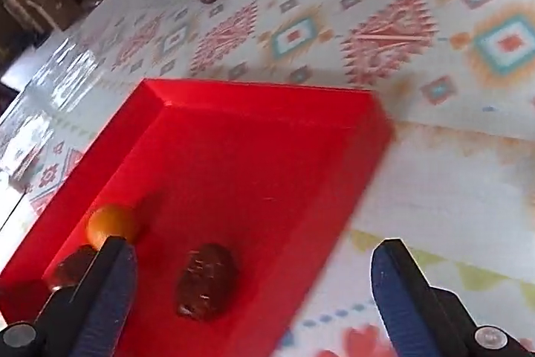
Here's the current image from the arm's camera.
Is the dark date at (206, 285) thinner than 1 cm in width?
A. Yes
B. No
B.
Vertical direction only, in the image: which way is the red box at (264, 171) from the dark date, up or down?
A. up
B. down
A.
